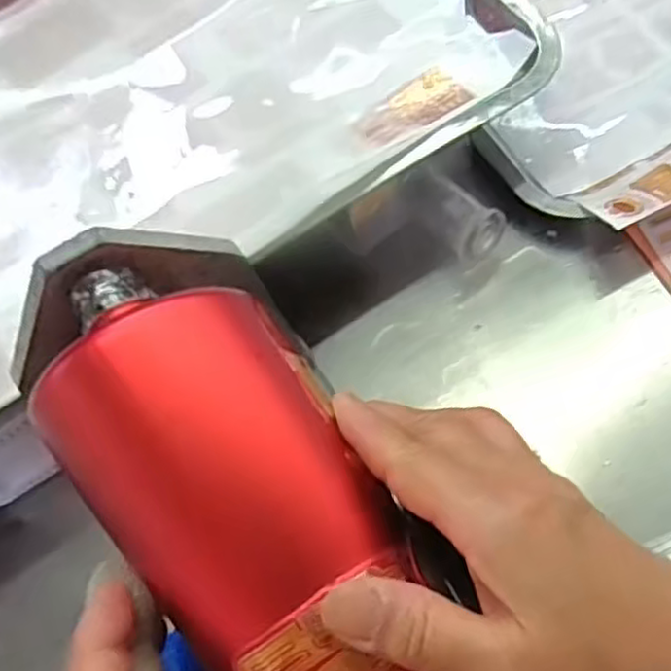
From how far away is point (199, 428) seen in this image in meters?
0.231

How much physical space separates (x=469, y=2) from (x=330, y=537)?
30.4 cm

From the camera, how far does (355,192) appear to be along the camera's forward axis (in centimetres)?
34.5

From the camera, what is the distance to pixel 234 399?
23.6cm

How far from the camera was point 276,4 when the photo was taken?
0.431 meters

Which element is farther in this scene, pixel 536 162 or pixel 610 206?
pixel 536 162

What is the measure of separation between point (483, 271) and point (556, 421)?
97 millimetres

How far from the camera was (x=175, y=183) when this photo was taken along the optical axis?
382 millimetres

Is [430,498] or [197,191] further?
[197,191]

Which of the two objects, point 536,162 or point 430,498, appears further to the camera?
point 536,162

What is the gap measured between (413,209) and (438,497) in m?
0.203

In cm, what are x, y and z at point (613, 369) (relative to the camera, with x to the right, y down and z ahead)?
(14.4, 1.8, 33.8)

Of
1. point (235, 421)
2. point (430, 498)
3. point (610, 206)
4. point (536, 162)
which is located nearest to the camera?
point (430, 498)

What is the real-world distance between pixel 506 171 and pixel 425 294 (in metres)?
0.081

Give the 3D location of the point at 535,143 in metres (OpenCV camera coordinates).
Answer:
(0.120, -0.108, 0.409)

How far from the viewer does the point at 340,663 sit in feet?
0.654

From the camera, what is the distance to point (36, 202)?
0.388 metres

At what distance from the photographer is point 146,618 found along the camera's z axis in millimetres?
245

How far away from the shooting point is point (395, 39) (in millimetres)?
401

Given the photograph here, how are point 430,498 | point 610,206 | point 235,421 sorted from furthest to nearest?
point 610,206, point 235,421, point 430,498

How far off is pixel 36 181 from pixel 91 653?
250mm

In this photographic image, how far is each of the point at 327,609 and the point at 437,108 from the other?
267 millimetres

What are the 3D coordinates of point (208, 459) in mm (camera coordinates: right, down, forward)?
(-36, 40, 227)
